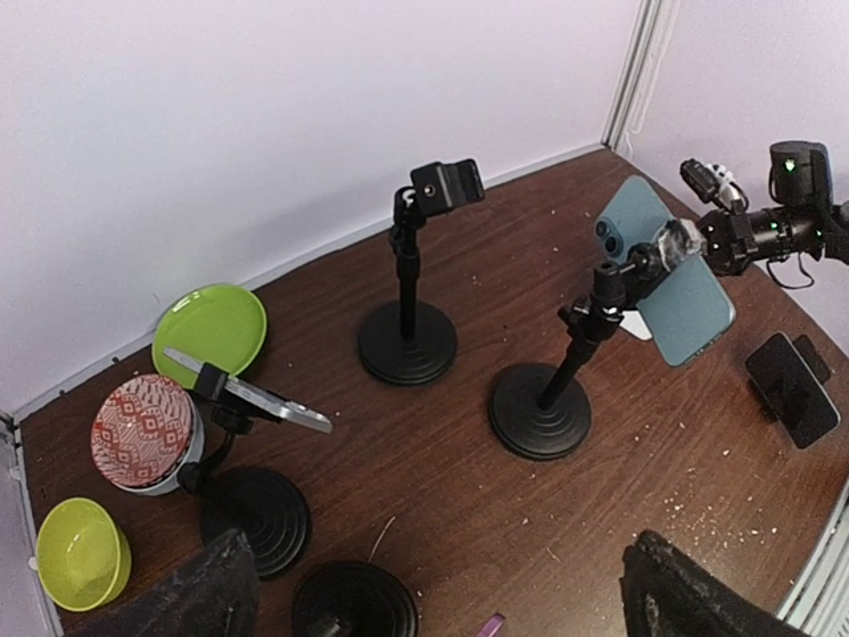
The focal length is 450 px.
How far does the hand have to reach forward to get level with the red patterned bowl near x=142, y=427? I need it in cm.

25.1

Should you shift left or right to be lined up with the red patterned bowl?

left

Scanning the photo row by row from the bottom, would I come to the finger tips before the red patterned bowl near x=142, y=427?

yes

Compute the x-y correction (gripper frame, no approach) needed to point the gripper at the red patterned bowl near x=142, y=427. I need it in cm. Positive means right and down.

(-31.2, 16.7)

